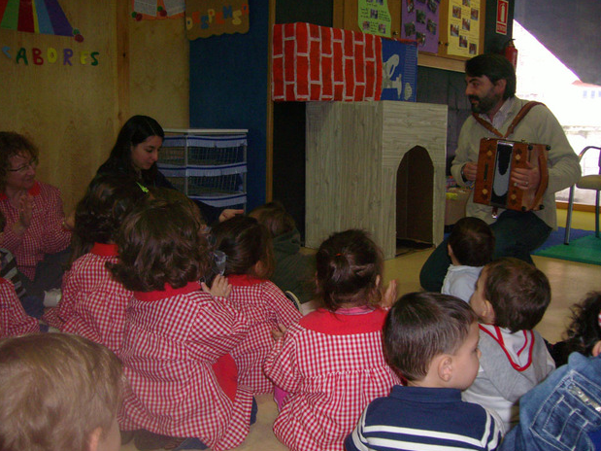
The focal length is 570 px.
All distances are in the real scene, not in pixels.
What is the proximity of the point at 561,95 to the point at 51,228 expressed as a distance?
7.55 m

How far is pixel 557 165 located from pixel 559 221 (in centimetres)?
476

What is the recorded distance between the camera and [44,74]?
146 inches

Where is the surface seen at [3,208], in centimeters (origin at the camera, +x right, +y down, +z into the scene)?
(-153, -9, 294)

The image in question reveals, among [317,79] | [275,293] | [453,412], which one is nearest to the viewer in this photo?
[453,412]

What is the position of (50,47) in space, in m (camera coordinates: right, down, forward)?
(-1.63, -1.16, 3.71)

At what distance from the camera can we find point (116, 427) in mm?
1007

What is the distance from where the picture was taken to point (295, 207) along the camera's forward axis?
491cm

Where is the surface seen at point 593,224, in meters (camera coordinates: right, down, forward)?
(3.67, -0.02, 7.13)

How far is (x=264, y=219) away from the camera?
2.95 metres

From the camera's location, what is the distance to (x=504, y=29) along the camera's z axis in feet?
24.4

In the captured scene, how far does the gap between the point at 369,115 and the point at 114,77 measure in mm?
1927

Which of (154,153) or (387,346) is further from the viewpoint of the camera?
(154,153)

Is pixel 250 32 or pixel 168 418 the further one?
pixel 250 32

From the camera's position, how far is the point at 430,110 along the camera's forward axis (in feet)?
15.6

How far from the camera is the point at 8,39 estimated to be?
11.5ft

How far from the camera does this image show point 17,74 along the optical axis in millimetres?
3579

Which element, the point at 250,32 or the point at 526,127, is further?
the point at 250,32

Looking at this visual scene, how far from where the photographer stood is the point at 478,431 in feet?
4.22

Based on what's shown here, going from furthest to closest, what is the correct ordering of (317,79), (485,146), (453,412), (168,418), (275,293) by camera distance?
(317,79)
(485,146)
(275,293)
(168,418)
(453,412)

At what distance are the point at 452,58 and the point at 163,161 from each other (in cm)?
390

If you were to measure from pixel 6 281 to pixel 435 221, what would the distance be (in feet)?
12.0

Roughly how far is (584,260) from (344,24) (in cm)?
288
